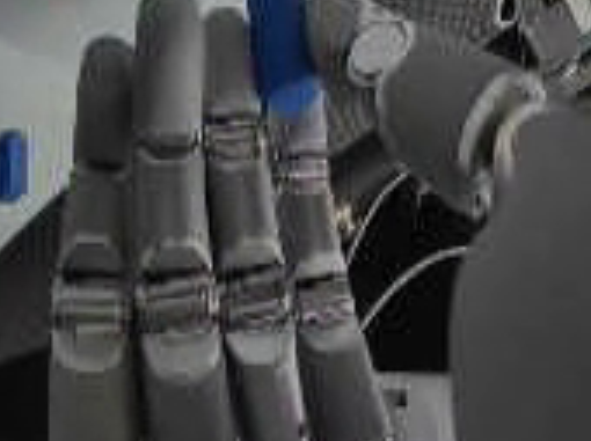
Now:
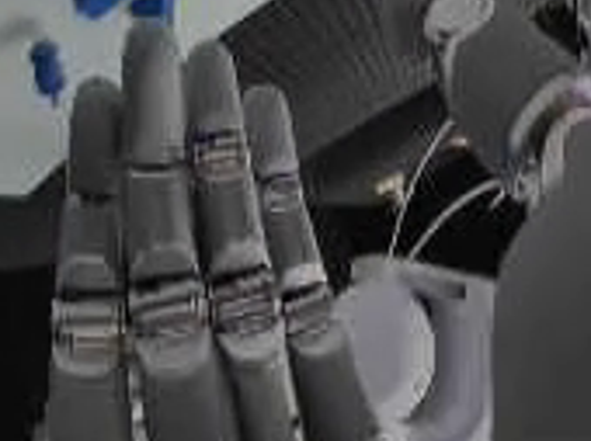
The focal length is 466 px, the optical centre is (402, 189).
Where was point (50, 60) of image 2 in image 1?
out of view
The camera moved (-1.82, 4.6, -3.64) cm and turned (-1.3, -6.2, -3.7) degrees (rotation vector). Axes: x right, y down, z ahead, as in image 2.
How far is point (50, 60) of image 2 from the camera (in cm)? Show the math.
Match in image 1: out of view, so can't triangulate
Depth ≈ 16.0 cm
